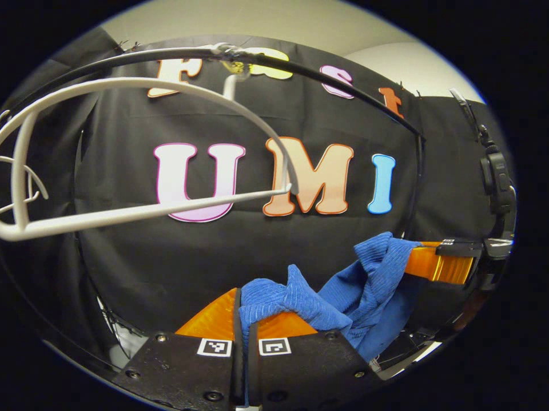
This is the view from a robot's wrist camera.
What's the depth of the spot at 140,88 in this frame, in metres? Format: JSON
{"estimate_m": 0.453}

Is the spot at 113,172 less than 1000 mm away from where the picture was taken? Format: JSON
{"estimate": true}

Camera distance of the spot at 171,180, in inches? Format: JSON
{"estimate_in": 21.5}

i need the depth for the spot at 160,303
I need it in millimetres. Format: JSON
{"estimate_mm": 528}

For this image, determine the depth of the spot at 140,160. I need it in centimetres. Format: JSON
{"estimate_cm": 50.6}

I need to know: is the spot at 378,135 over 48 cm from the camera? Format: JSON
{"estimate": true}

